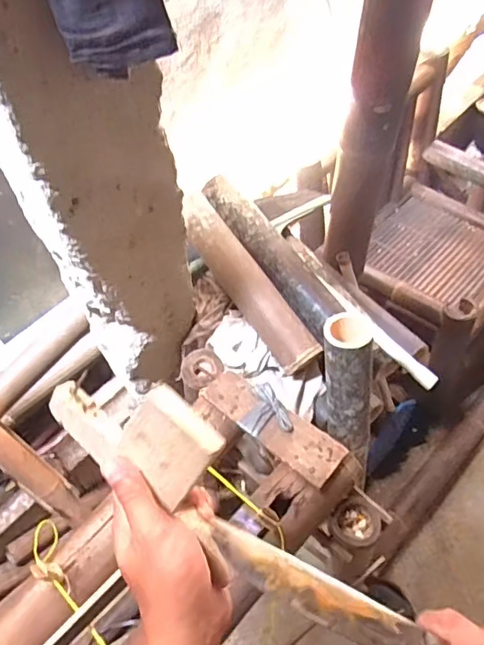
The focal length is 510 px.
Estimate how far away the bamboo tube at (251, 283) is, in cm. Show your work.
Endpoints: (182, 200), (309, 364)
Real size ≈ 35.6 cm
Size in the image = √((309 - 182)² + (364 - 200)²) = 207 px
Depth = focal length · real size / size in the image = 510 · 35.6 / 207 = 87.7 cm
